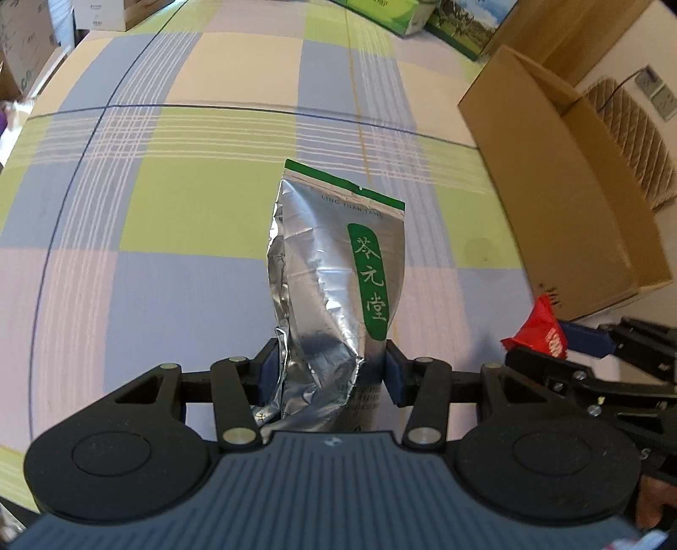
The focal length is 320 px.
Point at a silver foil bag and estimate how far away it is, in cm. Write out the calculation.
Position in the image: (337, 235)
Edges: (273, 298), (396, 308)
Size in the image = √((396 - 273)² + (308 - 298)²) = 123 px
Real size ≈ 5.5 cm
Depth = focal length × real size / size in the image = 320 × 5.5 / 123 = 14.3 cm
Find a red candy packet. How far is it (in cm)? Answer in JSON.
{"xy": [541, 333], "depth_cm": 16.4}
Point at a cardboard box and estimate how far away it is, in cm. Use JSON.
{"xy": [579, 214], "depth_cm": 22.9}
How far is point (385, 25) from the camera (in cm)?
43.2
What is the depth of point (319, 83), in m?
0.33
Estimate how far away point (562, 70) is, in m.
0.63
